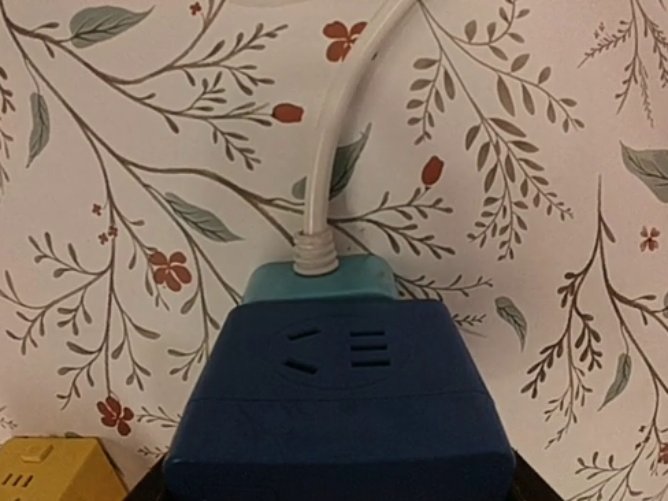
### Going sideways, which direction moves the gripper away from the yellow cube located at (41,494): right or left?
Right

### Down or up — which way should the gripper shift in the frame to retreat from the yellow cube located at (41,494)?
Up

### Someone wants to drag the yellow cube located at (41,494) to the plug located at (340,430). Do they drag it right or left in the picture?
Right

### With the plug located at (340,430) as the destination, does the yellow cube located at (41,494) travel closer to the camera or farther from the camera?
Closer

